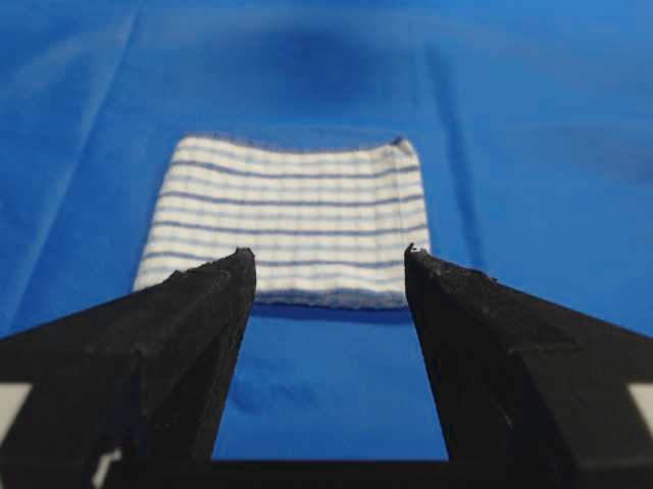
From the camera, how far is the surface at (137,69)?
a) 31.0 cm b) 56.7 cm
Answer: b
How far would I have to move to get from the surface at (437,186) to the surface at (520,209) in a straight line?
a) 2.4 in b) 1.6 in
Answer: a
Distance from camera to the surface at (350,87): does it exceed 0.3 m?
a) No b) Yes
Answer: b
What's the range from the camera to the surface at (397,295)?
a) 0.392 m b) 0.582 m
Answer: a
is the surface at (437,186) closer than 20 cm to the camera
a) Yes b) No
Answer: b
